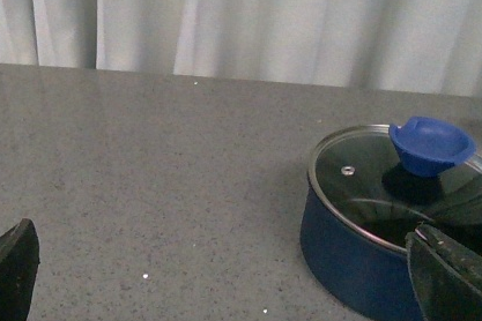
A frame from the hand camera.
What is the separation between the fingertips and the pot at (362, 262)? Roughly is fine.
About 283 mm.
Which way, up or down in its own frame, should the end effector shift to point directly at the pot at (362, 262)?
Down.
